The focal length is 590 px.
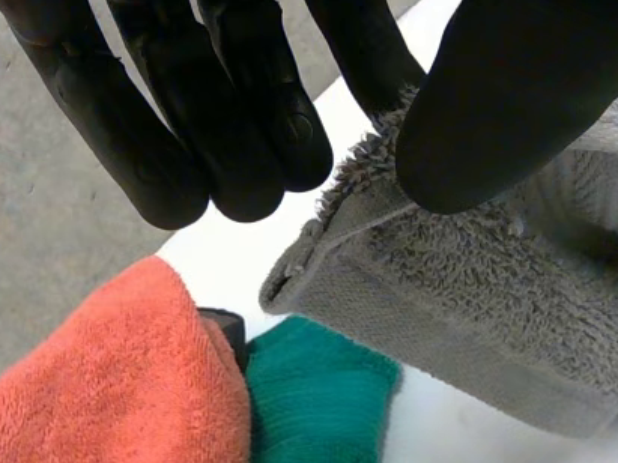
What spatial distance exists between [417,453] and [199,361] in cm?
11.1

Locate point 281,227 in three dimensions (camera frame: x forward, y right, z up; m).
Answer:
(0.550, -0.025, 0.004)

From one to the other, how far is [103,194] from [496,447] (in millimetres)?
552

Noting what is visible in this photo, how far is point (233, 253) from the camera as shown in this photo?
579mm

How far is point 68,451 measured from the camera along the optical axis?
0.848ft

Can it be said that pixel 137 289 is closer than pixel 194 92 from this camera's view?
No

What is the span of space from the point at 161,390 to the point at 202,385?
1.9 cm

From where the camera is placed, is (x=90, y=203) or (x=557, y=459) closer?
(x=557, y=459)

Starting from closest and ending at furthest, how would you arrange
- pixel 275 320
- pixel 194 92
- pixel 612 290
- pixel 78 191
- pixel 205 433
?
pixel 194 92, pixel 612 290, pixel 205 433, pixel 275 320, pixel 78 191

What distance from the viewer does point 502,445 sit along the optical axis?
10.02 inches

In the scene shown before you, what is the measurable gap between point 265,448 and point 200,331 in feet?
0.221

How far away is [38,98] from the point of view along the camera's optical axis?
633 mm

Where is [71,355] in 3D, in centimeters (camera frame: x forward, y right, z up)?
(28.1, -11.3, -5.9)

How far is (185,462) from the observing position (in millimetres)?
257

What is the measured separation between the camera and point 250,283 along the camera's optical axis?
0.508 metres

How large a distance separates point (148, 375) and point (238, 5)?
196 mm

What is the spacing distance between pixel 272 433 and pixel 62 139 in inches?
18.98

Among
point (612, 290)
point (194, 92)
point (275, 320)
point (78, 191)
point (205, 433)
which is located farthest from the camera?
point (78, 191)

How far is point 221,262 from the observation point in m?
0.580

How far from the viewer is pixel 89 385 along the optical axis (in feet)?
0.898

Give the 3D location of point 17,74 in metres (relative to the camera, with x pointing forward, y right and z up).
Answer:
(0.620, -0.308, 0.166)

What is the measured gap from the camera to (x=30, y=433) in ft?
0.853

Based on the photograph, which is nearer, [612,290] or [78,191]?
[612,290]
